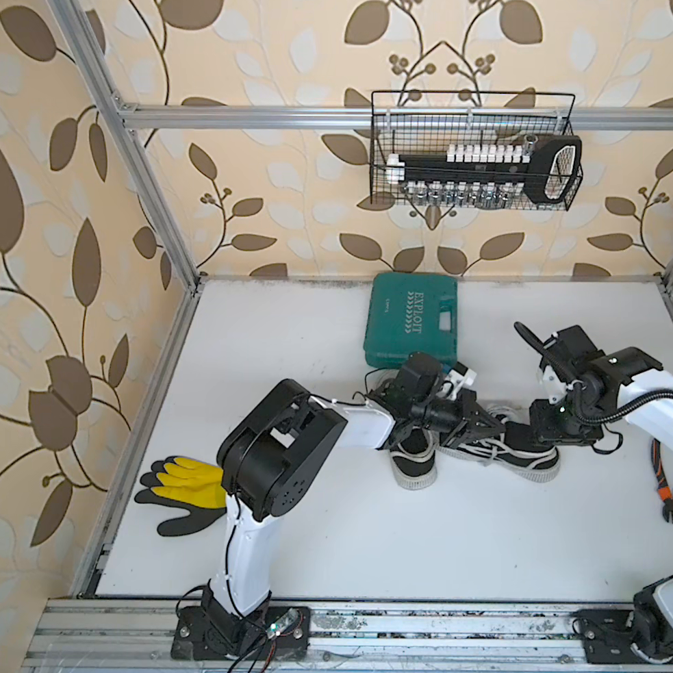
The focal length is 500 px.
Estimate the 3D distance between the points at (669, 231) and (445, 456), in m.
0.742
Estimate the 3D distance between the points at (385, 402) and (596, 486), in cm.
42.8
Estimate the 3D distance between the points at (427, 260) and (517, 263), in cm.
22.1
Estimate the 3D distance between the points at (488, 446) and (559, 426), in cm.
15.9
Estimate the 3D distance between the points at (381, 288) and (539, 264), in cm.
39.4
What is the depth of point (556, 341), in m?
0.710
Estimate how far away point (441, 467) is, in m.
0.936
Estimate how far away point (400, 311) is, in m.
1.103
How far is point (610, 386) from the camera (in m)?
0.601
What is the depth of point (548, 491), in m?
0.899
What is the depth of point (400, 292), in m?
1.143
